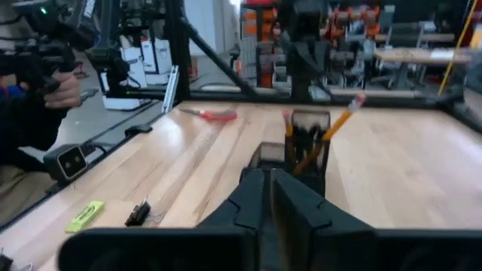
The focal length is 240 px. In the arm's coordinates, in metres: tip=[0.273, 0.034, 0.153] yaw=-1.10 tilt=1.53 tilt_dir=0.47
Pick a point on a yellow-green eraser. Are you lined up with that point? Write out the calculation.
Yellow-green eraser: pixel (94, 208)
Where the gripper would land if it went straight down: below the image
Error right in the image ≈ -0.208 m
Error up in the image ≈ 0.163 m
Image right, in the arm's axes = (cos(yaw), sin(yaw)) = (cos(-1.10), sin(-1.10)) = (0.454, -0.891)
Image up, in the arm's axes = (-sin(yaw), cos(yaw)) = (0.891, 0.454)
Move = error right × image right + error up × image up = -0.208 × (0.454, -0.891) + 0.163 × (0.891, 0.454) = (0.051, 0.259) m
Goal = tip + move = (0.273, 0.034) + (0.051, 0.259) = (0.324, 0.293) m
Length of the move = √(0.051² + 0.259²) = 0.264 m
Lined up (within 0.02 m)? 0.264 ≥ 0.02, so no
